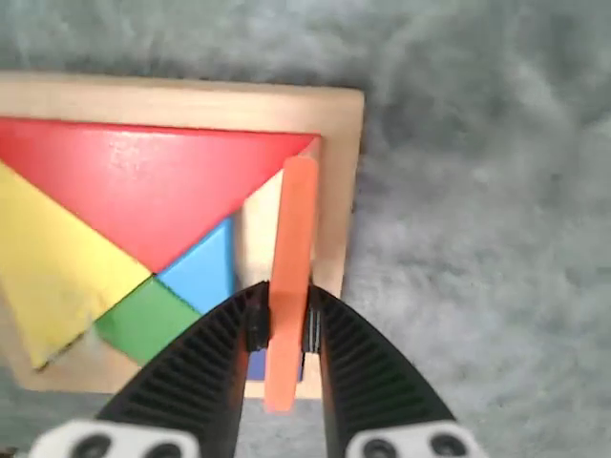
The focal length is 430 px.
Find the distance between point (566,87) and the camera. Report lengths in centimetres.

Looks like 12.0 centimetres.

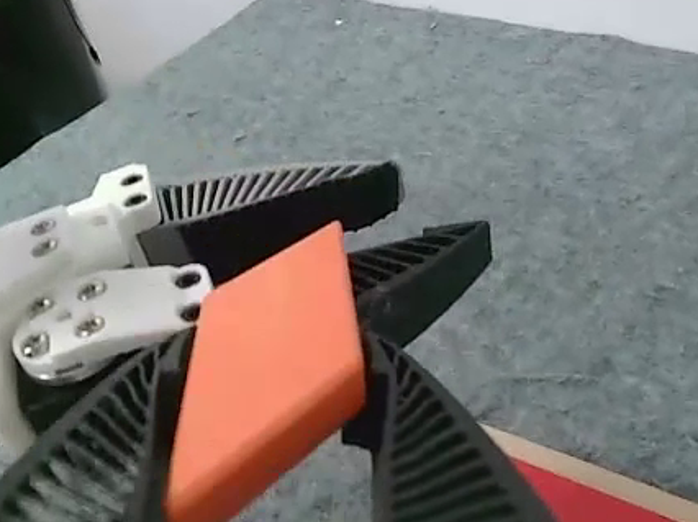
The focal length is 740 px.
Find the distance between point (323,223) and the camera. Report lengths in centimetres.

Looks like 19.2 centimetres.

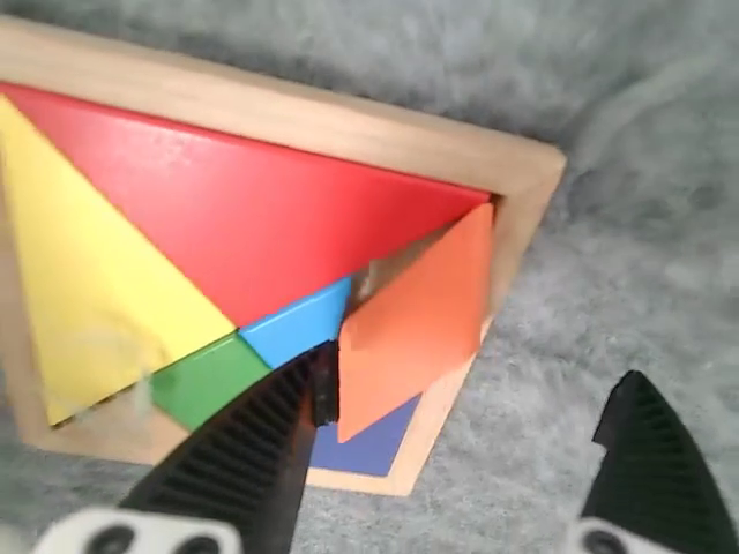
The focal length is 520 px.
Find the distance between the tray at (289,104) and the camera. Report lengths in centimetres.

Looks like 9.9 centimetres.

